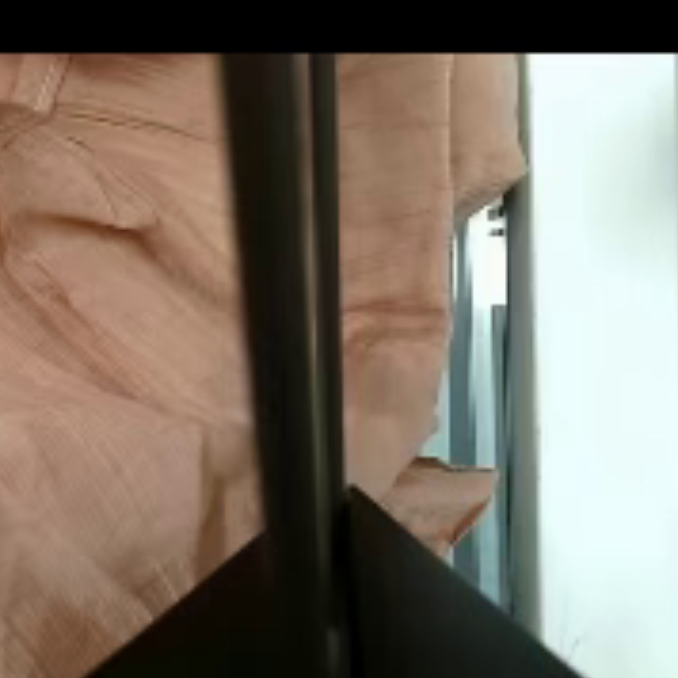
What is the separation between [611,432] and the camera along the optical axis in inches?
13.20

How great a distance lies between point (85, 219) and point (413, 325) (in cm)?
8.7

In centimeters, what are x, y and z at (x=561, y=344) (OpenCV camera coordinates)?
(7.9, 0.2, 32.9)

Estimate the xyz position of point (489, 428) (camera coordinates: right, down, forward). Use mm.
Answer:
(52, 31, 319)

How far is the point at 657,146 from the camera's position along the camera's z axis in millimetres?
346

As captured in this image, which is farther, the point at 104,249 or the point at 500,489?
the point at 500,489

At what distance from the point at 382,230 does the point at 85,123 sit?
0.08 meters

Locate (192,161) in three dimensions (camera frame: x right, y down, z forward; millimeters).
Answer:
(-34, -41, 212)

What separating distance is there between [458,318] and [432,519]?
0.10 meters

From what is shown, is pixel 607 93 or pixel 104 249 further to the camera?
pixel 607 93

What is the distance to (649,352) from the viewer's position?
342 mm

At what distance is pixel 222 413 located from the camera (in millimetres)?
204

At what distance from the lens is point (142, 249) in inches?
8.16

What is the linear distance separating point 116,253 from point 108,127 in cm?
2.9

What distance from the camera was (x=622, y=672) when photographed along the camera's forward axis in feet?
1.10

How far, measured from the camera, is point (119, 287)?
0.666 feet

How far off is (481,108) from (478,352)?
0.272ft

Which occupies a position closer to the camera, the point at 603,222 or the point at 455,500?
the point at 455,500

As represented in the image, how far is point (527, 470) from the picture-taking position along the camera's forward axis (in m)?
0.32

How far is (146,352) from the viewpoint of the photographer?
0.662 ft
